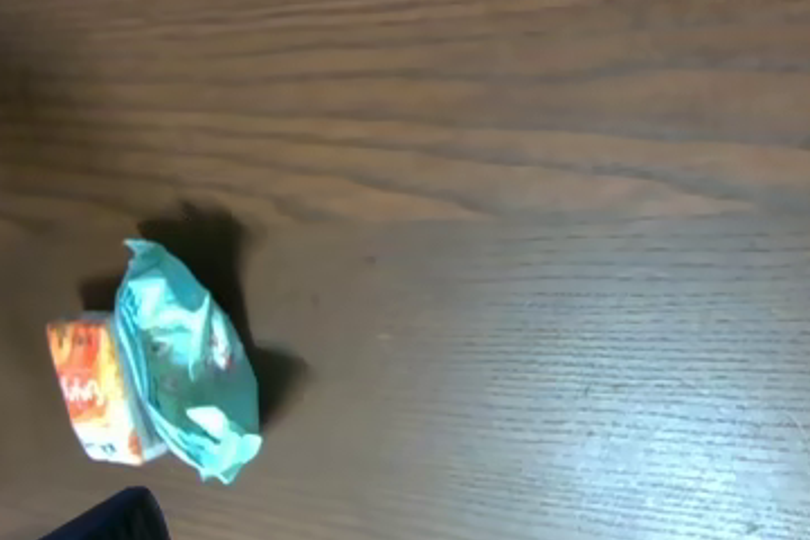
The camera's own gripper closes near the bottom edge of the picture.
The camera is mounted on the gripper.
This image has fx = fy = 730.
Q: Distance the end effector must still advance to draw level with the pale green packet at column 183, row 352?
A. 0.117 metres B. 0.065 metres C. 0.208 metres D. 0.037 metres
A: C
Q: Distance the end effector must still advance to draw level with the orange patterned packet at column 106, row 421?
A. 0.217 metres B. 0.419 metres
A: A
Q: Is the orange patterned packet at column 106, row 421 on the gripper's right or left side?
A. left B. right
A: A
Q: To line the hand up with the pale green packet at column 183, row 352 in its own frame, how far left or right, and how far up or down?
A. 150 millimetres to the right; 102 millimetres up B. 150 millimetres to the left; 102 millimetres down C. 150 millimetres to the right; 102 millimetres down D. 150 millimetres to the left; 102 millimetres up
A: B
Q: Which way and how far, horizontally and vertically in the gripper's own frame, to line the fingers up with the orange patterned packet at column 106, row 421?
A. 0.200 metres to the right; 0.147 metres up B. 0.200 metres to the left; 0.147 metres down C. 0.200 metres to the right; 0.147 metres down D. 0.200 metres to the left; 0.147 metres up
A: B
